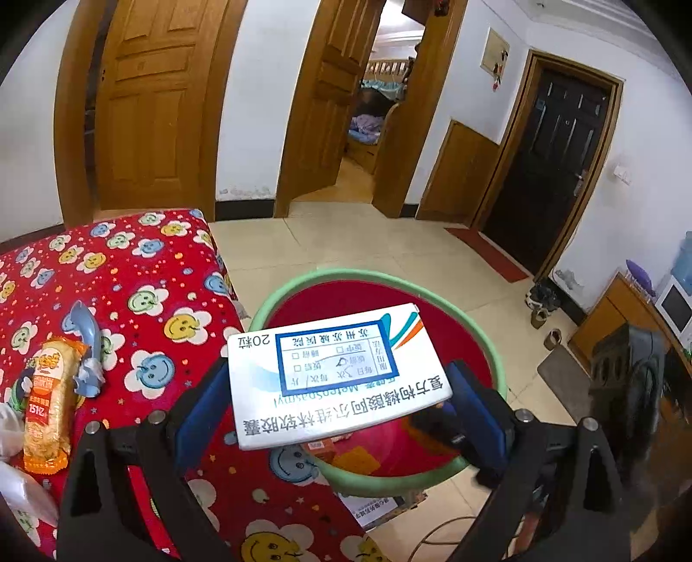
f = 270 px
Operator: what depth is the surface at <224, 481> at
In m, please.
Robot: 0.100 m
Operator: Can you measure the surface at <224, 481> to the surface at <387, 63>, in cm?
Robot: 431.3 cm
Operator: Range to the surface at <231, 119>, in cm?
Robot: 104.4 cm
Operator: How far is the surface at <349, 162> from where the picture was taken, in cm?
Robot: 308.7 cm
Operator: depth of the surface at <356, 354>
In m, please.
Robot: 0.106 m
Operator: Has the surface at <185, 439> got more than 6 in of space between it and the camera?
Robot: no
